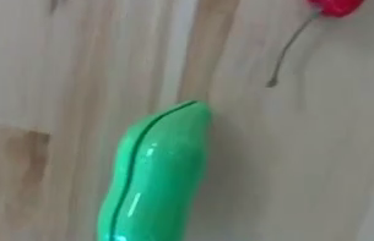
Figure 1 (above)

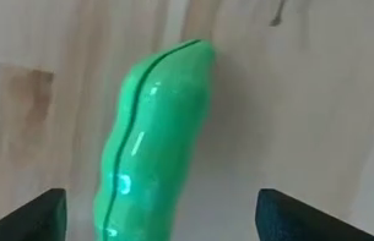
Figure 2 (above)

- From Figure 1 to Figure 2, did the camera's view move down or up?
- down
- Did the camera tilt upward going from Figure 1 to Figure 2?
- no
